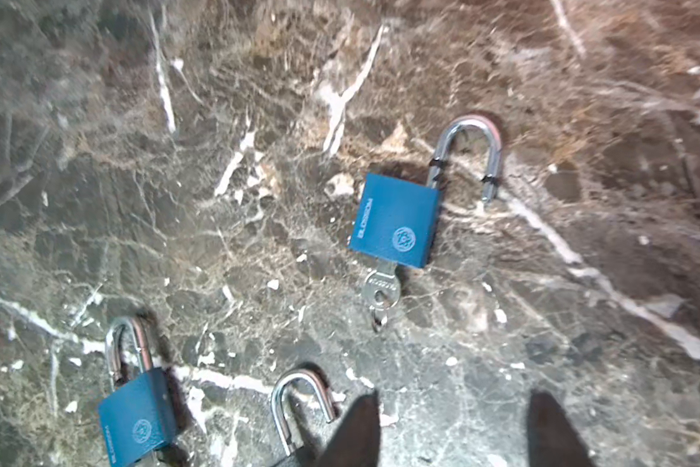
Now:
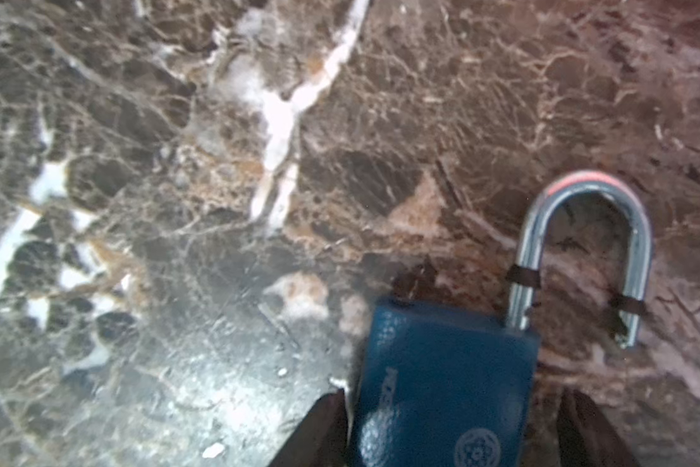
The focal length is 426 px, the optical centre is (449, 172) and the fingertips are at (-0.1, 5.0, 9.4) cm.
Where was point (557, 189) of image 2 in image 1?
[453, 123]
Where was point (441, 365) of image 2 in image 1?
[389, 198]
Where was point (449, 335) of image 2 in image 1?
[394, 184]
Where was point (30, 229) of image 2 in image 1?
[239, 162]
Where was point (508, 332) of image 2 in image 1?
[425, 187]
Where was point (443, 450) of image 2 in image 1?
[387, 236]
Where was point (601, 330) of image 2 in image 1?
[481, 193]
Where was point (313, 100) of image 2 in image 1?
[351, 95]
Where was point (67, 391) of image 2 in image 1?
[246, 231]
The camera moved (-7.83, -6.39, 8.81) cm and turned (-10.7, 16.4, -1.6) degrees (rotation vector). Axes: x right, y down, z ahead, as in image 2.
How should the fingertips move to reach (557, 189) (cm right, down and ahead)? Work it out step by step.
Same point in image 1: (453, 123)
Lens distortion: small
With the camera's turn undone = (453, 123) rotated by (10.7, -16.4, 1.6) degrees = (328, 34)
Disparity in x = 328 − 557 = -229 px
Pixels from centre = 328 − 449 = -121 px
Depth = (focal length × move right − pixels from centre × move ahead) / disparity = (426 × (-7.83) − (-121) × 8.81) / (-229) = (-3335.58 − (-1066.01)) / (-229) = -2269.57 / (-229) = 9.9 cm
Right of the camera = (x − centre x) × depth / focal length = (557 − 449) × 9.9 / 426 = 2.5 cm
Down from the camera = (y − centre y) × depth / focal length = (189 − 172) × 9.9 / 426 = 0.4 cm
Offset = (right, down, depth) − fingertips = (2.5, 0.4, 9.9) − (-0.1, 5.0, 9.4) = (2.6, -4.6, 0.5) cm
Would the fingertips close on that exact spot? no
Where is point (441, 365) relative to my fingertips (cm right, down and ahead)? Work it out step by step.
Same point in image 1: (389, 198)
Lens distortion: small
With the camera's turn undone = (389, 198) rotated by (10.7, -16.4, 1.6) degrees = (255, 113)
Disparity in y = 113 − 365 = -252 px
Pixels from centre = 113 − 172 = -59 px
Depth = (focal length × move down − pixels from centre × move ahead) / disparity = (426 × (-6.39) − (-59) × 8.81) / (-252) = (-2722.14 − (-519.79)) / (-252) = -2202.35 / (-252) = 8.7 cm
Right of the camera ≈ -0.2 cm
Down from the camera ≈ 3.7 cm
Offset = (right, down, depth) − fingertips = (-0.2, 3.7, 8.7) − (-0.1, 5.0, 9.4) = (-0.1, -1.3, -0.7) cm
Would the fingertips close on that exact spot? maybe
